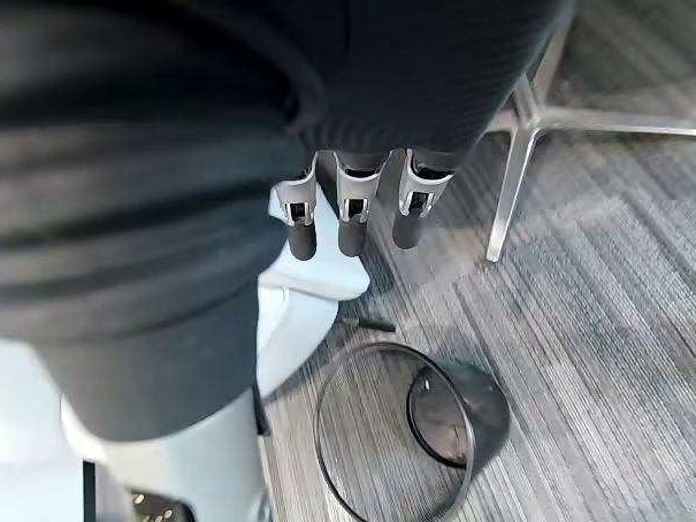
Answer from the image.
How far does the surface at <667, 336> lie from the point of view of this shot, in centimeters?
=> 46.7 centimeters
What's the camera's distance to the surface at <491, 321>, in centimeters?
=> 60.6 centimeters
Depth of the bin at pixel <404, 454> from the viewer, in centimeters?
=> 64.7 centimeters
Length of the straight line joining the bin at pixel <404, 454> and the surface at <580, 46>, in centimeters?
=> 76.7 centimeters
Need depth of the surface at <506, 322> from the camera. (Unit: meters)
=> 0.590 meters
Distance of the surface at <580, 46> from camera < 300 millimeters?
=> No
